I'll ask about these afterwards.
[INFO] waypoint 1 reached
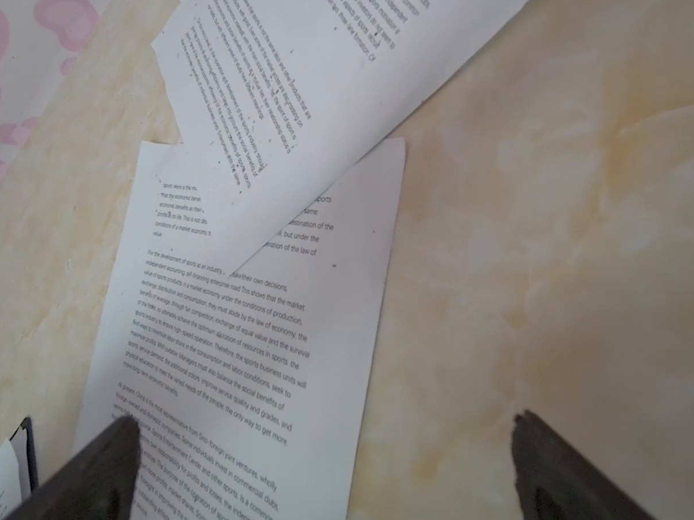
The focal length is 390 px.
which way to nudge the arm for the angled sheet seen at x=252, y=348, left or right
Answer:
Left.
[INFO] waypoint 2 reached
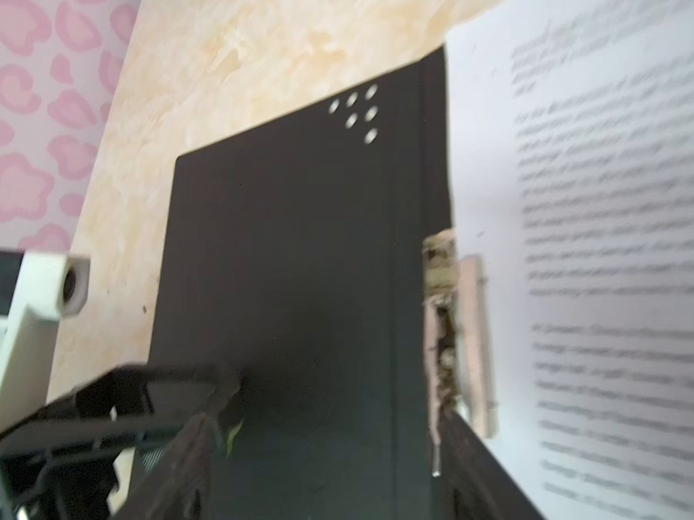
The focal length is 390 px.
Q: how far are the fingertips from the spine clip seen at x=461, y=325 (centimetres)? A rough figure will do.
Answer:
11 cm.
